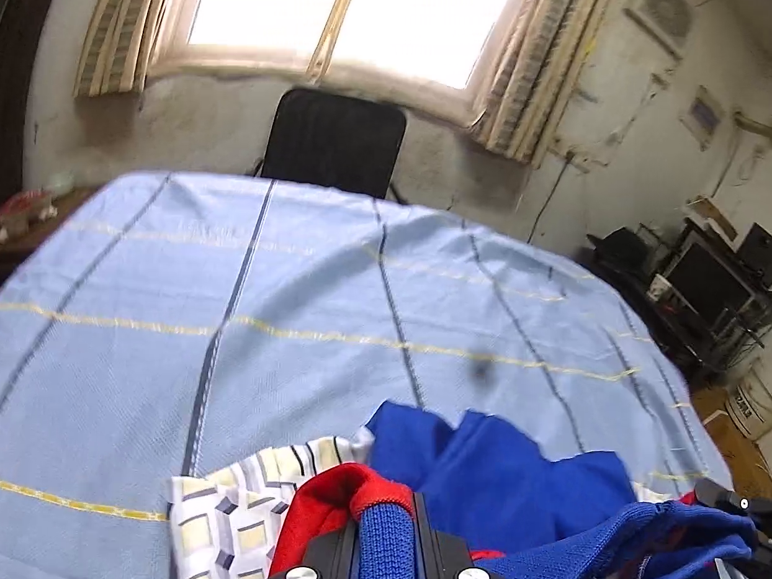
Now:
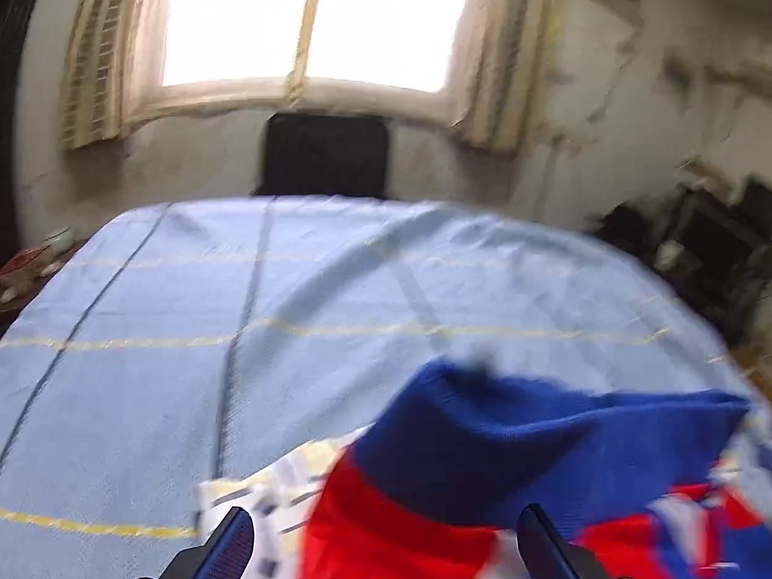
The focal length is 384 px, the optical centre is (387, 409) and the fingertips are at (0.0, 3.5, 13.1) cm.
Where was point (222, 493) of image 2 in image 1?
[191, 489]
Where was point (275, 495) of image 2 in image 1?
[236, 496]
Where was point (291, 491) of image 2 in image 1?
[250, 494]
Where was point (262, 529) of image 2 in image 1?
[222, 526]
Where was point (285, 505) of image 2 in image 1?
[244, 506]
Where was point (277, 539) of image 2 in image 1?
[234, 536]
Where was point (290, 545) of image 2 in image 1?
[244, 542]
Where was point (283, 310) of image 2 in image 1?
[266, 306]
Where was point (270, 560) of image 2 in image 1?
[228, 553]
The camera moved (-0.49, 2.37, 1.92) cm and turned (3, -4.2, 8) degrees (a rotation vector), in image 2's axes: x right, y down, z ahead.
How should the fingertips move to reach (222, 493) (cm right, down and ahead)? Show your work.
Match in image 1: (191, 489)
Lens distortion: too large to triangulate
Depth ≈ 15.3 cm
Right of the camera ≈ -7.2 cm
Down from the camera ≈ 3.6 cm
From the fingertips = (right, down, depth) - fingertips = (-7.2, 3.6, 15.3) - (0.0, 3.5, 13.1) = (-7.2, 0.1, 2.2) cm
Between the fingers? no
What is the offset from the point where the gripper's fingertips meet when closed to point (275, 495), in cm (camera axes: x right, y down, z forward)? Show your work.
Match in image 1: (236, 496)
Lens distortion: too large to triangulate
Depth ≈ 16.3 cm
Right of the camera ≈ -5.0 cm
Down from the camera ≈ 3.8 cm
From the fingertips = (right, down, depth) - fingertips = (-5.0, 3.8, 16.3) - (0.0, 3.5, 13.1) = (-5.0, 0.3, 3.2) cm
Between the fingers? no
